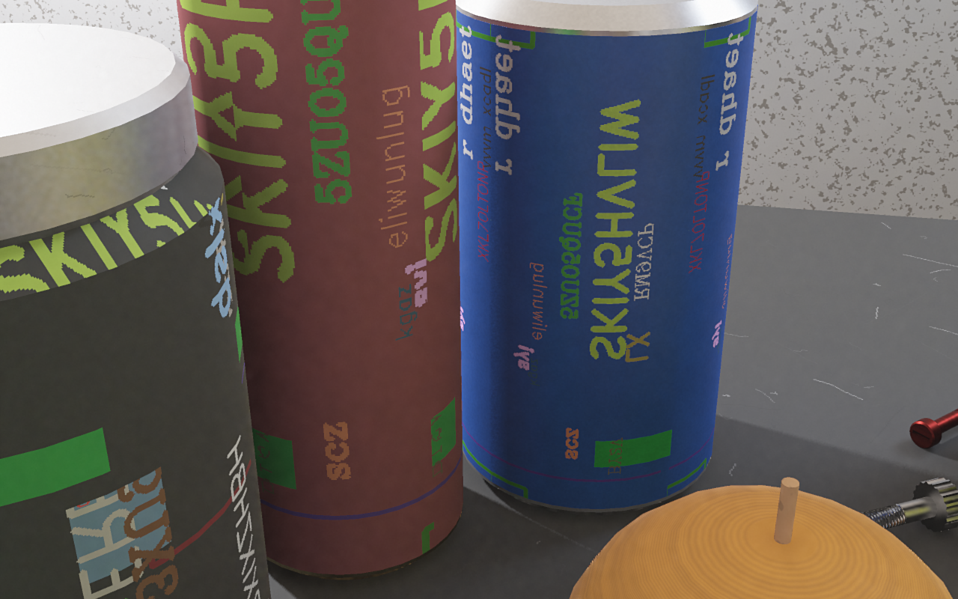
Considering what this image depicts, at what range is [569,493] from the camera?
0.870ft

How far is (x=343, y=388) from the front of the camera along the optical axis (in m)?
0.225

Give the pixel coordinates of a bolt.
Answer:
(924, 508)

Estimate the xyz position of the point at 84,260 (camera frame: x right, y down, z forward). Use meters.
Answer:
(-0.054, -0.005, 0.154)

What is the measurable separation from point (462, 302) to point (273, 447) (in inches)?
2.34

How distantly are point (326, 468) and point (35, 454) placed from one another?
8.3cm

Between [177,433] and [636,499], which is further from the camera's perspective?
[636,499]

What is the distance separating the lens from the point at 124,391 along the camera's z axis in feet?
0.537

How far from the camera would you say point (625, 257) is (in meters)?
0.237

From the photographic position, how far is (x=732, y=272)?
39.6 cm

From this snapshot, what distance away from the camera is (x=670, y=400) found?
0.258 m

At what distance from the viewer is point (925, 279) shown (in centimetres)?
39.0

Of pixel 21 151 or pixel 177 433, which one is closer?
pixel 21 151

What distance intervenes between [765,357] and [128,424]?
224mm

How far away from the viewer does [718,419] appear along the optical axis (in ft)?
1.018

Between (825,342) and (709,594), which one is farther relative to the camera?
(825,342)

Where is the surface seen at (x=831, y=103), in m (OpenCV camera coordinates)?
(0.189, -0.105, 0.603)
